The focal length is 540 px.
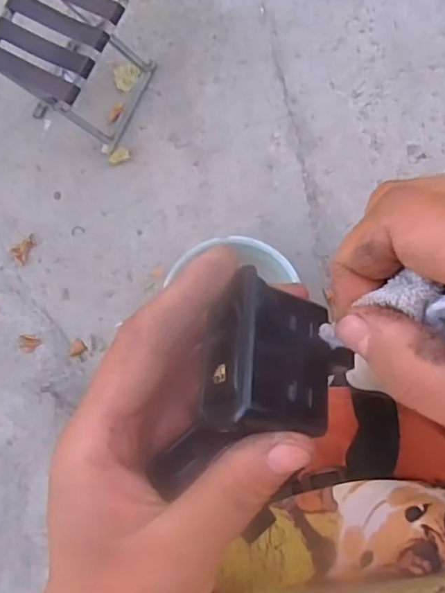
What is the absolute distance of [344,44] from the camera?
148.6 centimetres

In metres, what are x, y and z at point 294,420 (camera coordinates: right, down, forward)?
(0.023, 0.039, 0.169)

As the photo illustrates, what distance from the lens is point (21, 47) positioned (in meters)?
1.26

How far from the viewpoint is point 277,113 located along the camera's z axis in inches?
59.54

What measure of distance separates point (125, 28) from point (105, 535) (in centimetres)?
158.2

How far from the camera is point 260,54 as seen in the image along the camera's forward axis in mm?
1501

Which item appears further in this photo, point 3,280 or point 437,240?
point 3,280

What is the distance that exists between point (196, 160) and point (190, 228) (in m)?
0.19

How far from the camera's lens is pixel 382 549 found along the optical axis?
238mm

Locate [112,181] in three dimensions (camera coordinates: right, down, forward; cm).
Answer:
(-31.2, -32.6, 154.9)

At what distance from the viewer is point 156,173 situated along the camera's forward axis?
1538 millimetres

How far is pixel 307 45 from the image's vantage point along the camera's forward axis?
58.67 inches

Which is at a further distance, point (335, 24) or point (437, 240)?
point (335, 24)

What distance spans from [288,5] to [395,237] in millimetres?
1555

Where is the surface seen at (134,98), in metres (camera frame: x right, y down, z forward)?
(-0.247, -0.557, 1.526)

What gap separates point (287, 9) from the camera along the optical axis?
1.49 metres

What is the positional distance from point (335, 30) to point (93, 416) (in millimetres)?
1562

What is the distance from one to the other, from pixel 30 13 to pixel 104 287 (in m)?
0.70

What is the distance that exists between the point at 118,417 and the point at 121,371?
0.050ft

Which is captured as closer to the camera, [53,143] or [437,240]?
[437,240]

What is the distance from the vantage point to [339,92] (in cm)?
148.8
